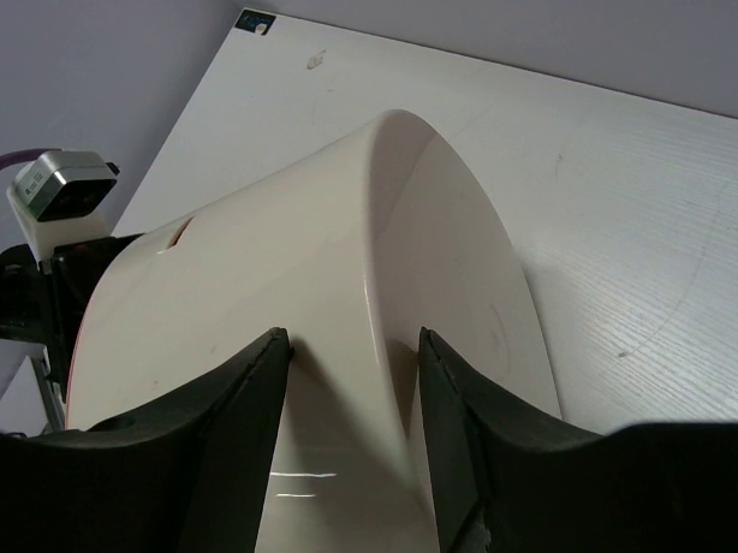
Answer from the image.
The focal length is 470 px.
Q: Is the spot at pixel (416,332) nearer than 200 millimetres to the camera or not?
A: Yes
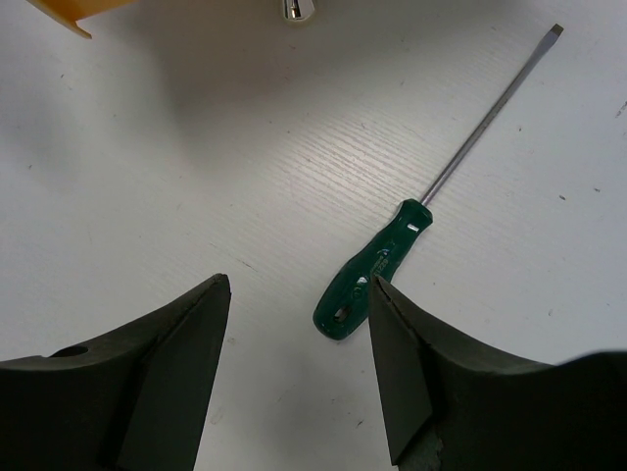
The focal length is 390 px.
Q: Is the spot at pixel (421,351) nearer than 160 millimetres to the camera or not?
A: Yes
